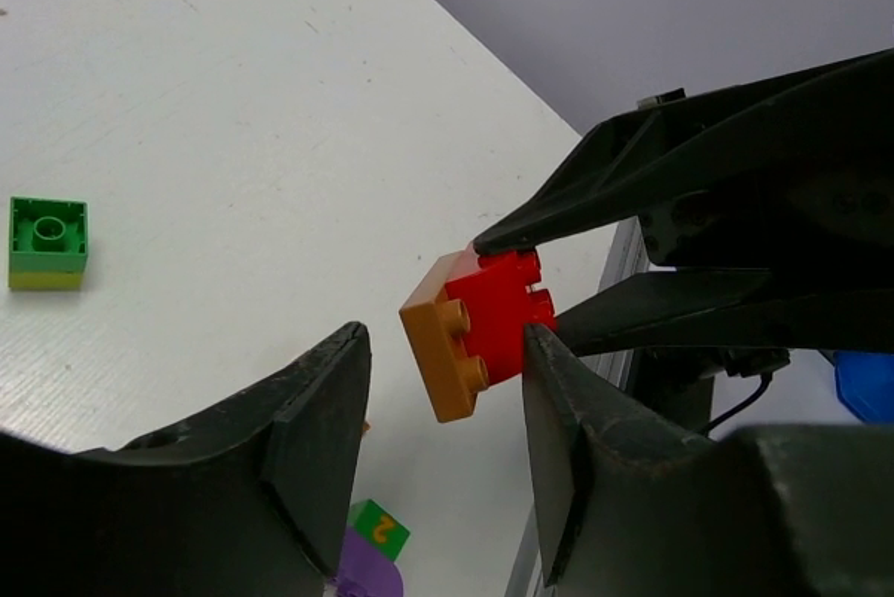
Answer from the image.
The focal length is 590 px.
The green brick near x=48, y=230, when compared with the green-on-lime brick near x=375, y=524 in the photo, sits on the left.
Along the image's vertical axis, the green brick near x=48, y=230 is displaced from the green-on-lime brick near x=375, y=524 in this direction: up.
